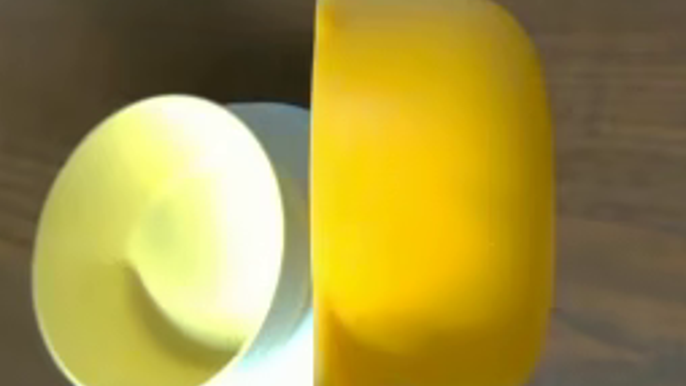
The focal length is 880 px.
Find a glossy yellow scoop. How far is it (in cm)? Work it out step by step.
Location: (430, 95)
Edges: (311, 202), (552, 202)
Size in the image = 552 - 311 = 241 px
True size ≈ 3.0 cm
Distance = focal length · true size / size in the image = 880 · 3.0 / 241 = 11.0 cm
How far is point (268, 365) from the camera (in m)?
0.345
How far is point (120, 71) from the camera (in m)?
0.475
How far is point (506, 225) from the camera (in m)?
0.104
